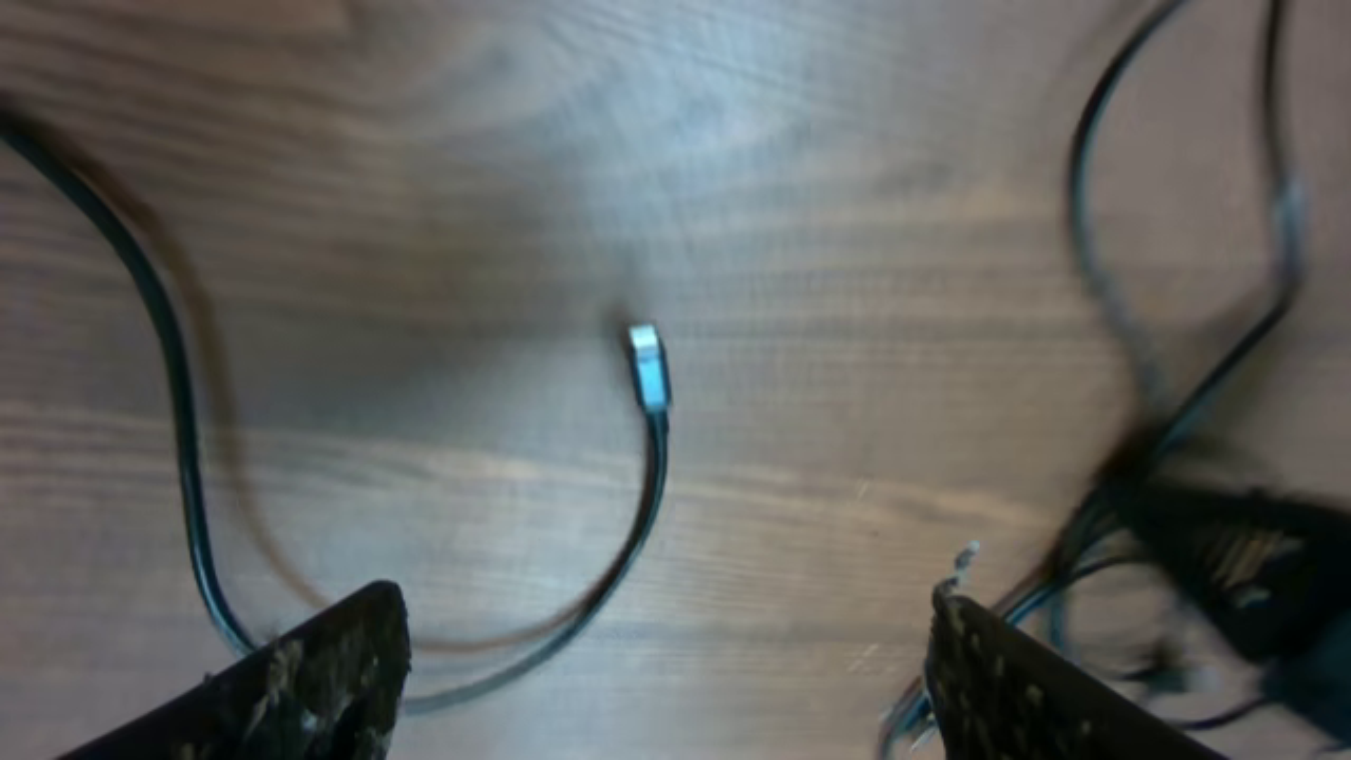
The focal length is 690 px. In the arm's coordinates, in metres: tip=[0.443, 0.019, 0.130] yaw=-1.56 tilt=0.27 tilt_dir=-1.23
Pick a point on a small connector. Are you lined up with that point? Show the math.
Small connector: pixel (644, 340)
Spot straight below the gripper: (565, 337)
Error right in the picture ≈ 0.025 m
Error up in the picture ≈ -0.002 m
Picture right, in the arm's axes = (cos(yaw), sin(yaw)) = (cos(-1.56), sin(-1.56)) = (0.011, -1.000)
Picture up, in the arm's axes = (-sin(yaw), cos(yaw)) = (1.000, 0.011)
Move = error right × picture right + error up × picture up = 0.025 × (0.011, -1.000) + (-0.002) × (1.000, 0.011) = (-0.002, -0.025) m
Target = tip + move = (0.443, 0.019) + (-0.002, -0.025) = (0.441, -0.006) m
Distance to move = √((-0.002)² + (-0.025)²) = 0.025 m
Lined up (within 0.02 m)? 0.025 ≥ 0.02, so no
